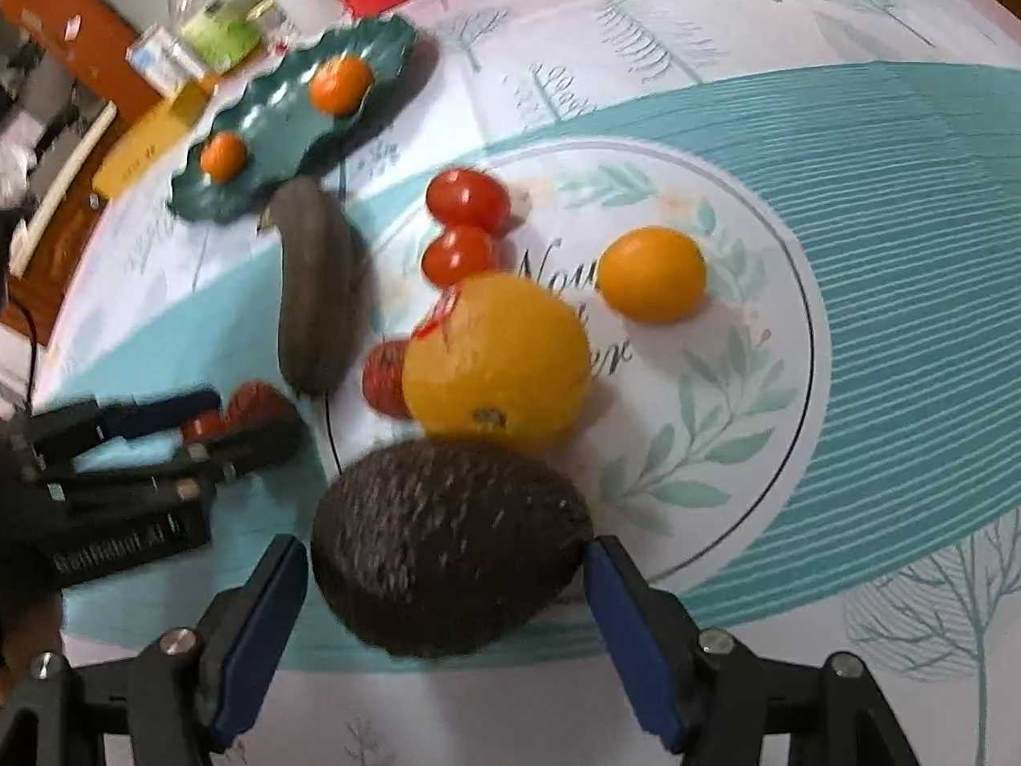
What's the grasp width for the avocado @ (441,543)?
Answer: 0.063 metres.
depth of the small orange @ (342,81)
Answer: 0.269 metres.
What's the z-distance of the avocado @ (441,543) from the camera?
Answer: 0.103 metres.
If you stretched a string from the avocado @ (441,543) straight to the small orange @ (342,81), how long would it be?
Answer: 0.305 metres.
